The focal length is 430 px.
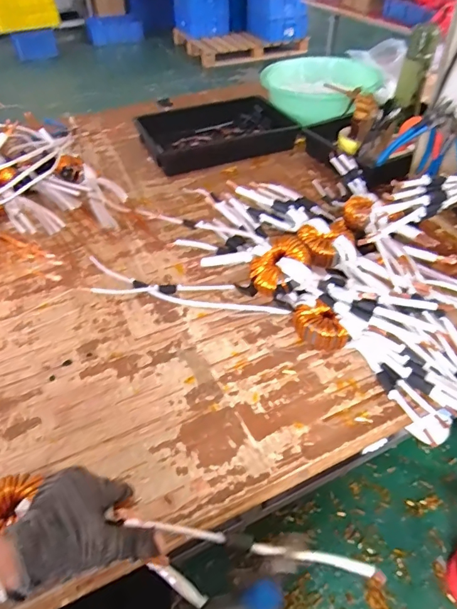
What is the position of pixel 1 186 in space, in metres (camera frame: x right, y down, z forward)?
(-0.426, -0.221, 0.812)

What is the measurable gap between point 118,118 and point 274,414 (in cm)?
102.8

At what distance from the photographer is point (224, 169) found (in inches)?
39.53

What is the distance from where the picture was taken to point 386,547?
42.46 inches

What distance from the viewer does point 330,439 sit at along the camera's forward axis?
1.708ft

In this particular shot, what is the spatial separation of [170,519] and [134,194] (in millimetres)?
685

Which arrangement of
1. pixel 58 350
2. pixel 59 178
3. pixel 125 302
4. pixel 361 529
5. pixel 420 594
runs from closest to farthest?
1. pixel 58 350
2. pixel 125 302
3. pixel 59 178
4. pixel 420 594
5. pixel 361 529

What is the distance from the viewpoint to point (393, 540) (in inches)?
42.89

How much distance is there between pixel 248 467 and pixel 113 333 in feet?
0.950

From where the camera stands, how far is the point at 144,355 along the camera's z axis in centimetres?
61.8

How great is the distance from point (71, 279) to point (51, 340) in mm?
138

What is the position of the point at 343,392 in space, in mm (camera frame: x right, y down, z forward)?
(152, 115, 571)

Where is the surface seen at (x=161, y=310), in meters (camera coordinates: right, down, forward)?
(-0.106, 0.009, 0.685)

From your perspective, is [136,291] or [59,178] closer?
[136,291]

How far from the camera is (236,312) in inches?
26.89

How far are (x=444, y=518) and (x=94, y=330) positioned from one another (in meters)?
1.032

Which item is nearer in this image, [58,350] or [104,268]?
[58,350]

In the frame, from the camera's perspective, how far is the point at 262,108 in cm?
120.5

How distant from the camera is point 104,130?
1.184 metres

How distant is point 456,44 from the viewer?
720 mm

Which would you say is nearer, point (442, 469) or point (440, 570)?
point (440, 570)

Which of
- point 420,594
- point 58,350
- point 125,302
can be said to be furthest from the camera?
point 420,594

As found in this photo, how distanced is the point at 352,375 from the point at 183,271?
33.7 centimetres
